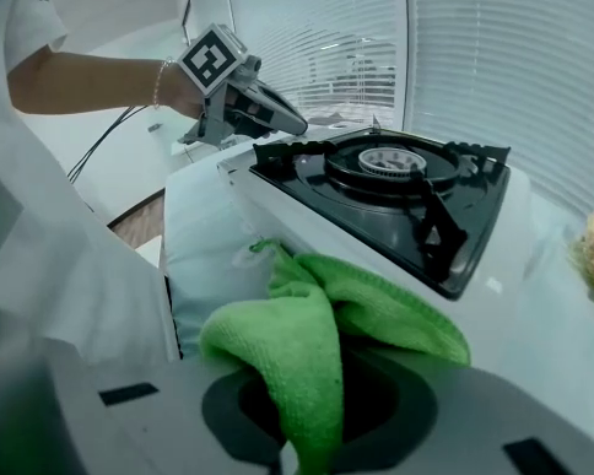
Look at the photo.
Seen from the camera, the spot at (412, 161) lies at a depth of 0.160 m.
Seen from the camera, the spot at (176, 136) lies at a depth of 2.442 m.
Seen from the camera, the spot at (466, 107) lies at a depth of 0.268 m.
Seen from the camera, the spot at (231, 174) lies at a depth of 0.201 m.
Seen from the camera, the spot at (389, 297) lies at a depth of 0.079 m.
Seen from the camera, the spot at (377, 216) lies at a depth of 0.105 m.
